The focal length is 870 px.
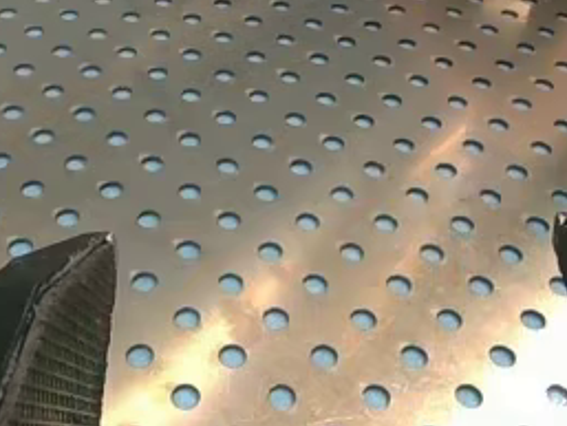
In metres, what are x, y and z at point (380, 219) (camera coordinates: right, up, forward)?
(0.027, -0.001, 0.242)

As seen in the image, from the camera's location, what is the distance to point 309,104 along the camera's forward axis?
27.2cm

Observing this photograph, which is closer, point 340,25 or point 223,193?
point 223,193

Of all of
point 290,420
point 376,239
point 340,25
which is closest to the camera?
point 290,420

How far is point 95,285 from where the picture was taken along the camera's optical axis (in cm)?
9.9

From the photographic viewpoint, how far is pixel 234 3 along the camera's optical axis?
0.307 m

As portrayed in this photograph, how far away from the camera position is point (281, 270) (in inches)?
8.83

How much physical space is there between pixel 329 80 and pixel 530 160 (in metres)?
0.068

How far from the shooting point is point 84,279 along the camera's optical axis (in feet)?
0.310

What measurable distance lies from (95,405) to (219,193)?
0.147 metres

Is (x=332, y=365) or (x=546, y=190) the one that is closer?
(x=332, y=365)

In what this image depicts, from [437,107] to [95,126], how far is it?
0.108 metres

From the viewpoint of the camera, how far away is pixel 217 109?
0.266 m

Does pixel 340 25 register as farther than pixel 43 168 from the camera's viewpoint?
Yes

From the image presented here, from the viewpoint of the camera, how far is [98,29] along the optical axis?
0.947ft

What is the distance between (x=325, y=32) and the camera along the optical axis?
30.1 cm

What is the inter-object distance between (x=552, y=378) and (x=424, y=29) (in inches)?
5.78

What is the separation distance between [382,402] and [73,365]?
0.124 m

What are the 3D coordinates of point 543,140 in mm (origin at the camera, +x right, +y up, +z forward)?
(81, 23, 271)

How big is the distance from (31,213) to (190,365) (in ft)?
0.209

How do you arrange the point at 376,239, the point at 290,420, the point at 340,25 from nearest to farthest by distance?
1. the point at 290,420
2. the point at 376,239
3. the point at 340,25

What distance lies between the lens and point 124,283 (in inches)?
8.56

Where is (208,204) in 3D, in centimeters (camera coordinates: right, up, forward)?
(-2.1, 0.3, 23.8)
